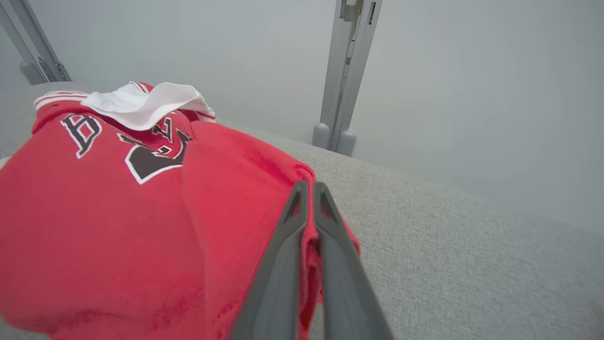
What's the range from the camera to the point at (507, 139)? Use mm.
About 457 millimeters
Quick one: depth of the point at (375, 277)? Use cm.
About 17.8 centimeters
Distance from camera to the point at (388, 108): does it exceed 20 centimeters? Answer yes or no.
Yes
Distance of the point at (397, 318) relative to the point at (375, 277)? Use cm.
About 2.9 centimeters
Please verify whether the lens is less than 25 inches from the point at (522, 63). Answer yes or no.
Yes
